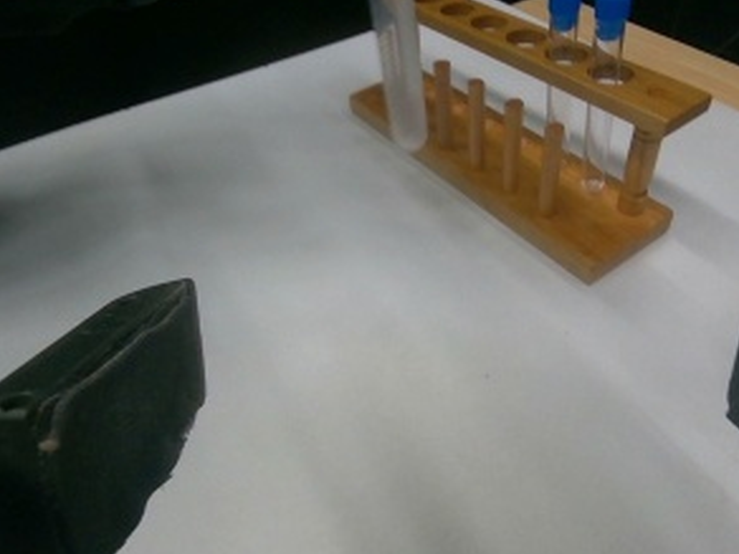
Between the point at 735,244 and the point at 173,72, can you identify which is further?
the point at 173,72

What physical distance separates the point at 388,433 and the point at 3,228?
12.02 inches

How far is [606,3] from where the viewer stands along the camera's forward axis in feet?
0.802

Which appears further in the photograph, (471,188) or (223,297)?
(471,188)

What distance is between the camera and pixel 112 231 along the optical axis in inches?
14.37

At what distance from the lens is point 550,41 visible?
293 millimetres

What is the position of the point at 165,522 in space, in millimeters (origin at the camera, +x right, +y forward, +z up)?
(-81, 228, -99)

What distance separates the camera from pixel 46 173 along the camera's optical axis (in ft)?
1.391

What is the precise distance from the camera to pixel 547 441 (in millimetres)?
229

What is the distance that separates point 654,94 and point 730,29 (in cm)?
136.1

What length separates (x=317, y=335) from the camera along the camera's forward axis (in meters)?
0.286

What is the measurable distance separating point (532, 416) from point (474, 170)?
0.533ft

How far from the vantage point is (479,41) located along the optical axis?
0.314 metres

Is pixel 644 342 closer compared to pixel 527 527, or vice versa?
pixel 527 527

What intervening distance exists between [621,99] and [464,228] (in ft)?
0.371

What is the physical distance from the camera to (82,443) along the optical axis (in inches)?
2.48

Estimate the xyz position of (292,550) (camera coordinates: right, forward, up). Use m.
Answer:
(-0.029, 0.214, -0.105)

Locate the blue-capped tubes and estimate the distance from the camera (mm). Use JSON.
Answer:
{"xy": [611, 21], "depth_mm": 248}
